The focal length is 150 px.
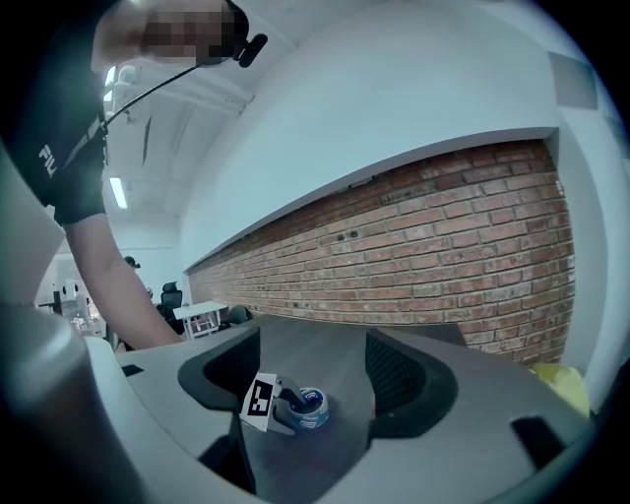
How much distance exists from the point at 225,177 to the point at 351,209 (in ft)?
4.163

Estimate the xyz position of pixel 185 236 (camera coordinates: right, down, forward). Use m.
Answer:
(-2.638, -0.354, 2.476)

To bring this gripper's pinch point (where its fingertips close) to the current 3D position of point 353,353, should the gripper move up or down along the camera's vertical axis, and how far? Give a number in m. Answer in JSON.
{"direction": "down", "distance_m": 0.300}

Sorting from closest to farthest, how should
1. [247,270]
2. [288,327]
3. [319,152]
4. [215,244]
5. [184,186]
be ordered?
[319,152] < [288,327] < [247,270] < [215,244] < [184,186]

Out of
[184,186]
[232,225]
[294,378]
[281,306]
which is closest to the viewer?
[294,378]

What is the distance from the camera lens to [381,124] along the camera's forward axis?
0.448 meters

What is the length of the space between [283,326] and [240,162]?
1282mm

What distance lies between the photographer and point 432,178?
18.70 inches

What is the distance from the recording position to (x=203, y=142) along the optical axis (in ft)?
4.998

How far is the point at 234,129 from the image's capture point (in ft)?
3.807

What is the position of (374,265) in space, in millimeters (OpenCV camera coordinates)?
(270, 51, 643)

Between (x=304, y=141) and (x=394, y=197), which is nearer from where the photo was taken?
(x=394, y=197)

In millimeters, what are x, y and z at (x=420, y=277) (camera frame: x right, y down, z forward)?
(434, 94, 530)

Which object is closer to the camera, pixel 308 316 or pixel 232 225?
pixel 308 316

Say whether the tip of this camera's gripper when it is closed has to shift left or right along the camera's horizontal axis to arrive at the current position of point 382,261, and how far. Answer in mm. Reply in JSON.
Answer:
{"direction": "right", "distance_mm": 306}

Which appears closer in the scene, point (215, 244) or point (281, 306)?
point (281, 306)

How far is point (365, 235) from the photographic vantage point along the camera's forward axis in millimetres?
661

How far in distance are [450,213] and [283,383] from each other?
0.757 metres

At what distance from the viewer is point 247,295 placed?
127.8 centimetres

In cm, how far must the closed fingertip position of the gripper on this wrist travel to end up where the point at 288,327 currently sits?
79.9

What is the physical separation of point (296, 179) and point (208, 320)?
1731mm

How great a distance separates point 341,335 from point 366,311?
16.7 centimetres

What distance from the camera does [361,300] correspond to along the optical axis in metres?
0.682

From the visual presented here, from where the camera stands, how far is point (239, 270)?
1339 millimetres

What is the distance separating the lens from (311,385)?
34.2 cm

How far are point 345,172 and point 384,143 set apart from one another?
193 millimetres

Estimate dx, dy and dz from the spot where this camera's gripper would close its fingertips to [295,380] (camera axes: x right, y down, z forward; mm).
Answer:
(-50, 330, 263)
